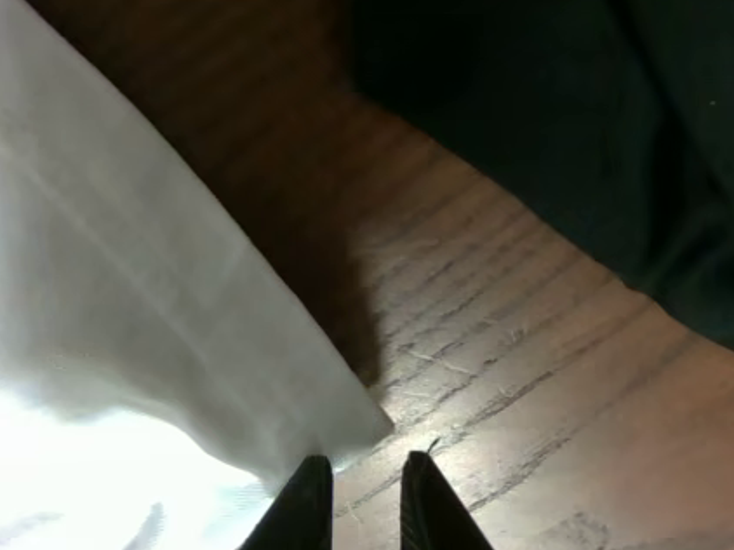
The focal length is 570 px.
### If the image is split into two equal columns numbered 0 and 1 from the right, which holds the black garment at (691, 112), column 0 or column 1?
column 0

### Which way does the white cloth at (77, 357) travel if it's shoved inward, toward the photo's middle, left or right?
right

